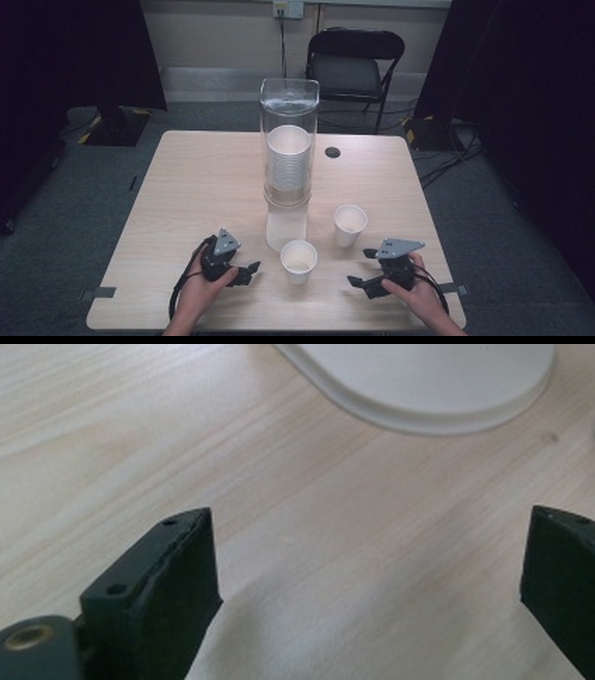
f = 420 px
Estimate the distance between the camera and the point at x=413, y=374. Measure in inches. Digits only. 6.2
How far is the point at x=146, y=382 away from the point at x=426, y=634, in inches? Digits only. 5.5
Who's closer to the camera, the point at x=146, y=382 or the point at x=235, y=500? point at x=235, y=500
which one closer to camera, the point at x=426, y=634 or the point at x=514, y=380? point at x=426, y=634
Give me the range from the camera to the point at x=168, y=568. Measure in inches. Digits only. 2.9
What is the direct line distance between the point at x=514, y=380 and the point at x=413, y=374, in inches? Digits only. 1.5
